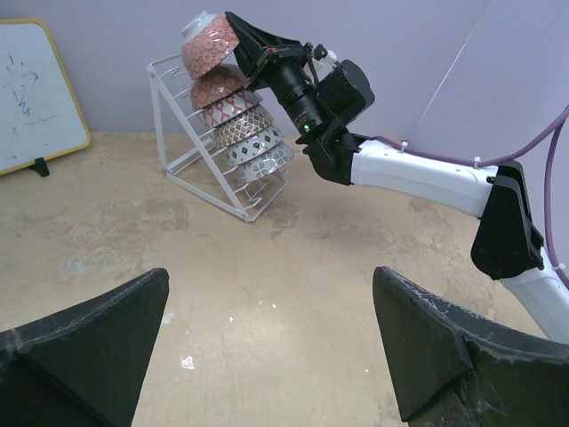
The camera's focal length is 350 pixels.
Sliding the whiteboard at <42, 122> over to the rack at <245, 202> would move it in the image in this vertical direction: down.
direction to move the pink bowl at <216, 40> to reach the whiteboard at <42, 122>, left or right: left
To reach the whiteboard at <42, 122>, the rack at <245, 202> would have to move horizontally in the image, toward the left.
